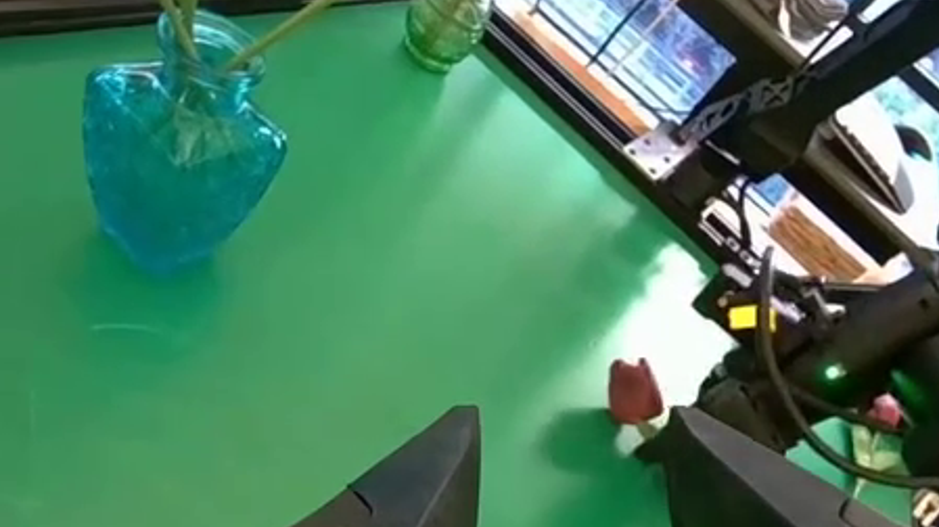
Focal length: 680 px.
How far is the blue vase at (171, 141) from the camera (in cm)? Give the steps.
Real size ≈ 8.9 cm
Edges: (86, 168), (262, 113)
Size in pixels = √((262 − 86)² + (168 − 113)²) = 184 px
Depth = focal length × real size ÷ size in pixels = 680 × 8.9 ÷ 184 = 32.9 cm
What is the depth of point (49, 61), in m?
0.407
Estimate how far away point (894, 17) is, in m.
0.536
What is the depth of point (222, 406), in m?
0.335
